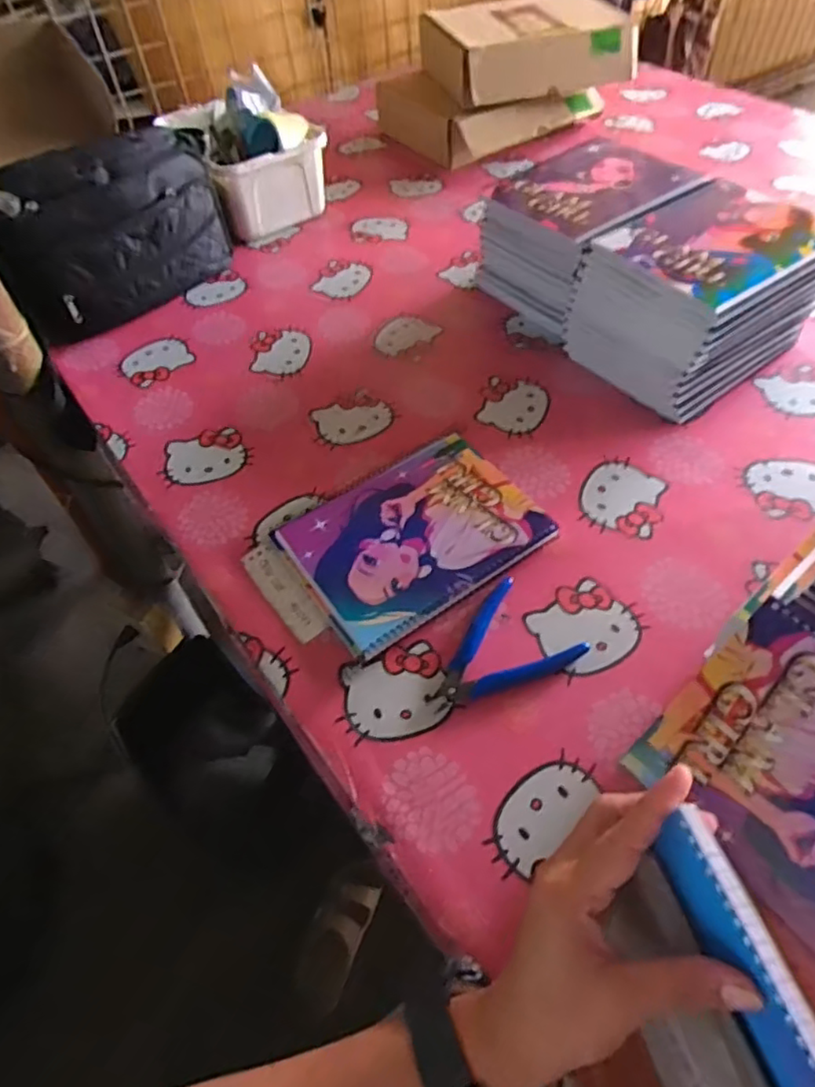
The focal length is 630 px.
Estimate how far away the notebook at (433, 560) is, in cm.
54.9
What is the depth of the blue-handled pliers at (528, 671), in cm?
47.7
